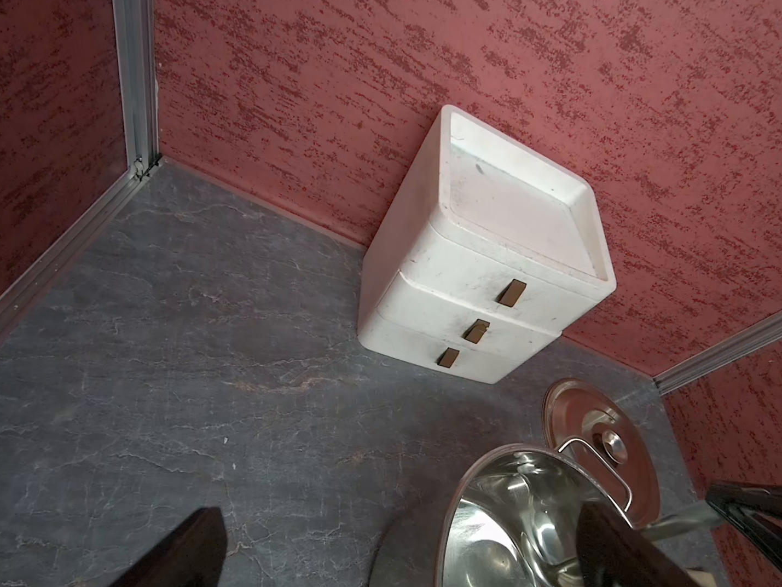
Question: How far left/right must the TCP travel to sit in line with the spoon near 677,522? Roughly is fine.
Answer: 24cm to the right, approximately.

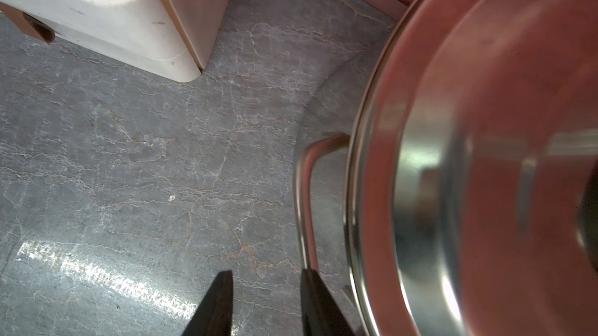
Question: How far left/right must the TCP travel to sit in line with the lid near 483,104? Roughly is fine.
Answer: 9cm to the right, approximately.

